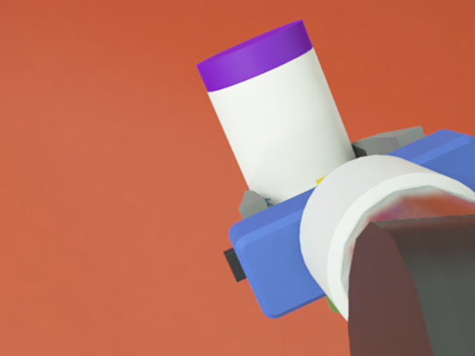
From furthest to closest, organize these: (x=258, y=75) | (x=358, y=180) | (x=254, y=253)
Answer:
1. (x=258, y=75)
2. (x=254, y=253)
3. (x=358, y=180)

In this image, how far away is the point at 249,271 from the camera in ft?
0.820

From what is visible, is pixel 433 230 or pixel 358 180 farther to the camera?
pixel 358 180

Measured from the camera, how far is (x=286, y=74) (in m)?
0.319

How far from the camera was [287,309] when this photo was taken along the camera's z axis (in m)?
0.254

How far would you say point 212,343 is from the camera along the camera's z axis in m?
1.430

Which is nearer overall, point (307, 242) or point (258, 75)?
point (307, 242)

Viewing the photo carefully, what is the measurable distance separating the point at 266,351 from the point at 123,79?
86.3 cm

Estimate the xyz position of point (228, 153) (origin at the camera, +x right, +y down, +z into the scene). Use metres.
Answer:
(-0.024, -0.063, 1.708)

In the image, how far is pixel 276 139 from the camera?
1.068 ft

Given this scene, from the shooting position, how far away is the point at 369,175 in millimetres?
218

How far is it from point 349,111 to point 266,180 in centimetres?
149.5

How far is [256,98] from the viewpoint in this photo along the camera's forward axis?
0.321m

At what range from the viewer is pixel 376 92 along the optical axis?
183.2cm

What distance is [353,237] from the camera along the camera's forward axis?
20.2 cm

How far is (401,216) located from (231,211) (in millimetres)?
1429

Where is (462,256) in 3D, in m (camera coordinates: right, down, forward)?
(0.042, 0.015, 0.123)

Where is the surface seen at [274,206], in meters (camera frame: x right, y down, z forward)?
(0.015, 0.012, 0.267)

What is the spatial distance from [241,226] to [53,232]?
4.553 feet

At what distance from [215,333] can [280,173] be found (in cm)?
116.5

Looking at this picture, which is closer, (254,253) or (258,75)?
(254,253)

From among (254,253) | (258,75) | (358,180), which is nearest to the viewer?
(358,180)

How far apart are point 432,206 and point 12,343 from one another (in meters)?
1.395
